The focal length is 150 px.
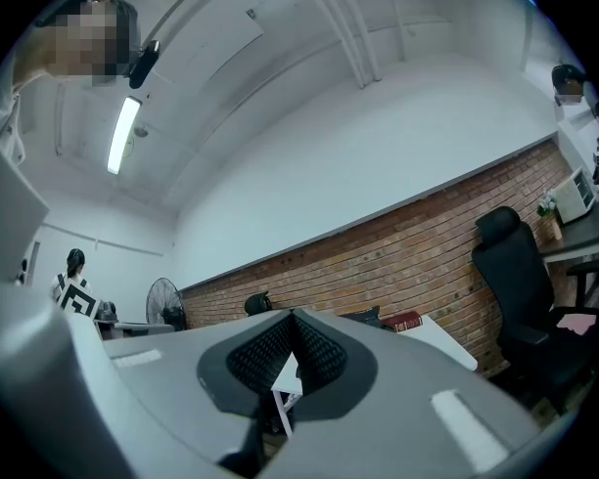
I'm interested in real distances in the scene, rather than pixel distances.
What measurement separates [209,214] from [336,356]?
6.717 ft

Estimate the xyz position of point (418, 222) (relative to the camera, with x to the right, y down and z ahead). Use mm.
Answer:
(767, -108, 801)

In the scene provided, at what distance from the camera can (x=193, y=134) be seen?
1.283 meters

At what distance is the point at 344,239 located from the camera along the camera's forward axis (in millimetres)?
1023

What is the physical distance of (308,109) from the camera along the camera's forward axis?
1242mm

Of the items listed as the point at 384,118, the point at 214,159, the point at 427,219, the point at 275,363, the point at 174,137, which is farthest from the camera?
the point at 214,159

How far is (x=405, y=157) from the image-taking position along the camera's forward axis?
30.17 inches

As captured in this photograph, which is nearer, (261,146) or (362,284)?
(362,284)

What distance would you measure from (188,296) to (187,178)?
73.28 inches

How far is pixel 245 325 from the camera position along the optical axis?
78mm

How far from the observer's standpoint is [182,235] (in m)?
2.088

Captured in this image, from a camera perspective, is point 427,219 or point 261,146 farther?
point 261,146

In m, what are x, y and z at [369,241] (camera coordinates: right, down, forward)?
(0.469, 0.017, 0.935)

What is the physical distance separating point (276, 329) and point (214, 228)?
1.794 meters

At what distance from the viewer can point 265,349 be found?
0.075m

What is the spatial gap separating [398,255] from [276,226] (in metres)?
0.890

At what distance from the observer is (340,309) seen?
3.039 ft

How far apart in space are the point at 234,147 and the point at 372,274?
205.4 centimetres

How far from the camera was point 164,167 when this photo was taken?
150.2cm

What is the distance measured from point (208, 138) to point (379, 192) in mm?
1930

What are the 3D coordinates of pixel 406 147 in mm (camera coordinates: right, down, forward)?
(726, -620, 769)

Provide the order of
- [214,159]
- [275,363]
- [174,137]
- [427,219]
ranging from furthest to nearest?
[214,159], [174,137], [427,219], [275,363]

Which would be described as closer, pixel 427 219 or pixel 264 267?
pixel 427 219
